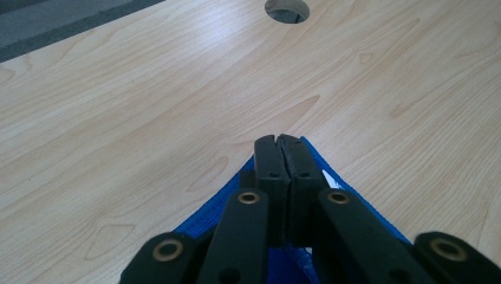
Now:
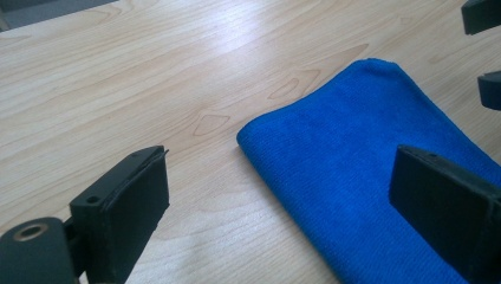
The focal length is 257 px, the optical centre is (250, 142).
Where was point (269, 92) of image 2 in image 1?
[190, 182]
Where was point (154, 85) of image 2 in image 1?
[42, 185]
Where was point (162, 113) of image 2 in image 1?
[47, 227]
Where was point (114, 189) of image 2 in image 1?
on the gripper
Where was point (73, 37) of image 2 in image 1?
out of view
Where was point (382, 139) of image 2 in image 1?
hidden
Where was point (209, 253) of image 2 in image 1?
out of view
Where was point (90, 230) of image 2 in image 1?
on the gripper
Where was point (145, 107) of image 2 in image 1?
[26, 221]
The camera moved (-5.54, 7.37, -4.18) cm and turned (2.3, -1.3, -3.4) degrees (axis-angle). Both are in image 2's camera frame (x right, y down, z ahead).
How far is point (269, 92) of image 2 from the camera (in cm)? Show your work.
Same point in image 1: (190, 182)
Lens distortion: small
Corrected for the turn = (190, 182) rotated by (-2.3, 1.3, 3.4) degrees = (193, 189)
Shift in y = 189 - 92 = 97 px
Pixels from centre = 189 - 142 = 47 px
Depth = (focal length * move down - pixels from centre * move ahead) / shift = (257 * 7.37 - 47 * (-4.18)) / 97 = (1894.09 - (-196.46)) / 97 = 2090.55 / 97 = 21.6 cm
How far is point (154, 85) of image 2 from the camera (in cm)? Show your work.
Same point in image 1: (42, 185)
Lens distortion: small
Corrected for the turn = (42, 185) rotated by (-2.3, 1.3, 3.4) degrees = (48, 183)
Shift in x = 48 - 154 = -106 px
Pixels from centre = 48 - 250 = -202 px
Depth = (focal length * move right - pixels from centre * move ahead) / shift = (257 * (-5.54) - (-202) * (-4.18)) / (-106) = (-1423.78 - 844.36) / (-106) = -2268.14 / (-106) = 21.4 cm
